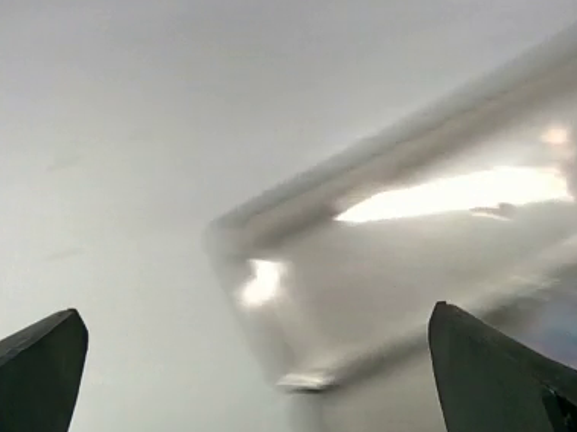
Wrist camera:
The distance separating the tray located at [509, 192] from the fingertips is 184 millimeters.
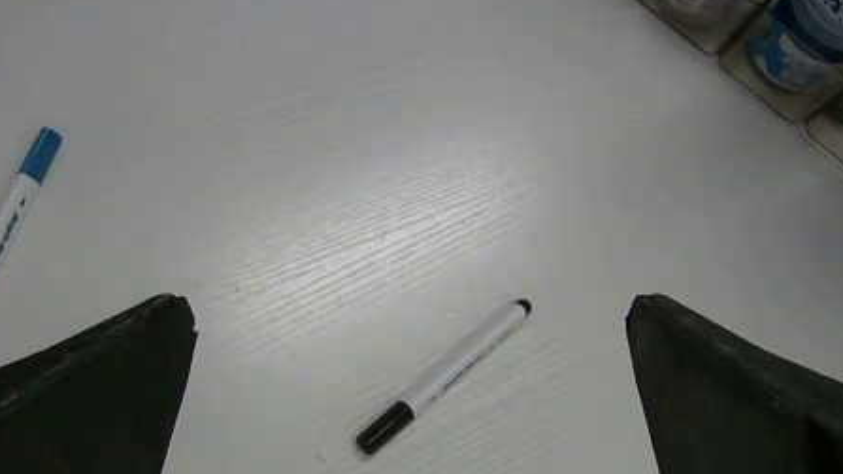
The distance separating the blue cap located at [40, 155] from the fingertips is 314 millimeters.
